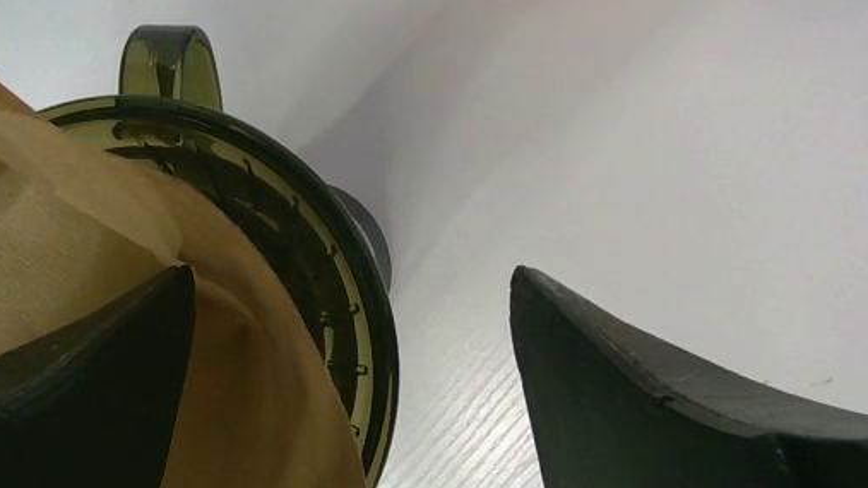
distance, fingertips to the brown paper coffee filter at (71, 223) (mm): 59
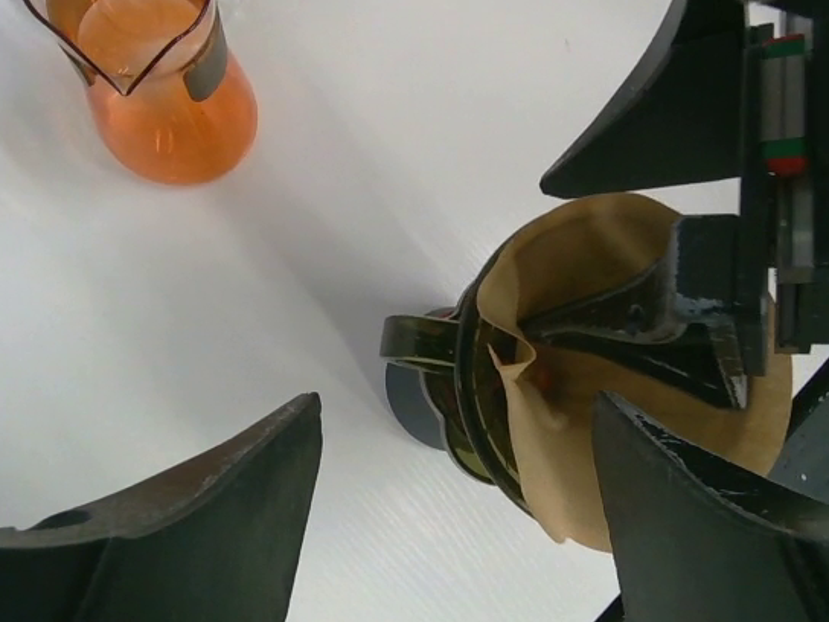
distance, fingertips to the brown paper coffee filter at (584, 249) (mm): 82
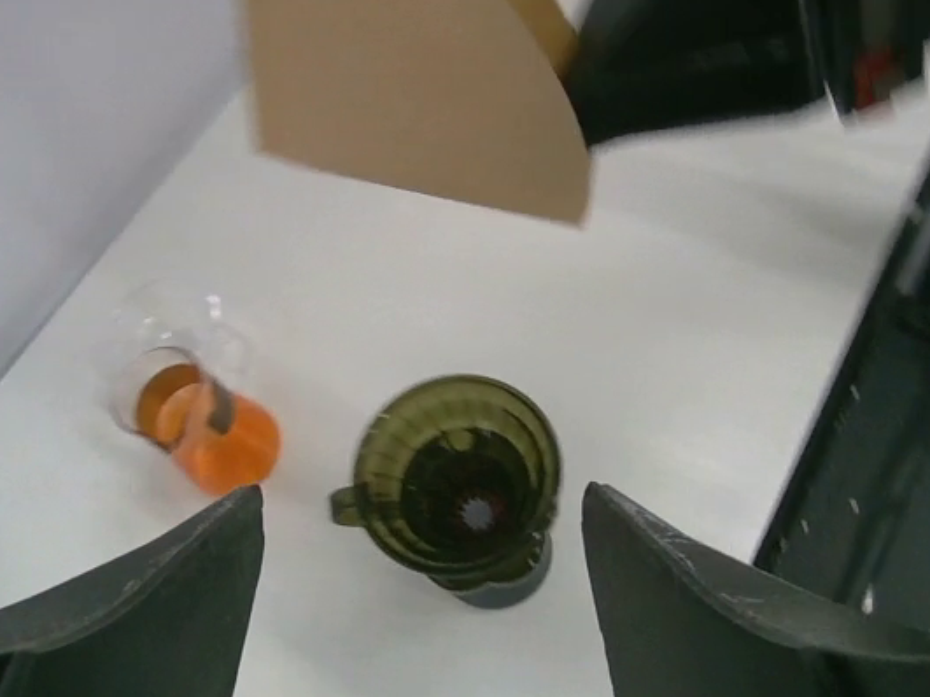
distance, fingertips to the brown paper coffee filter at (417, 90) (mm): 106
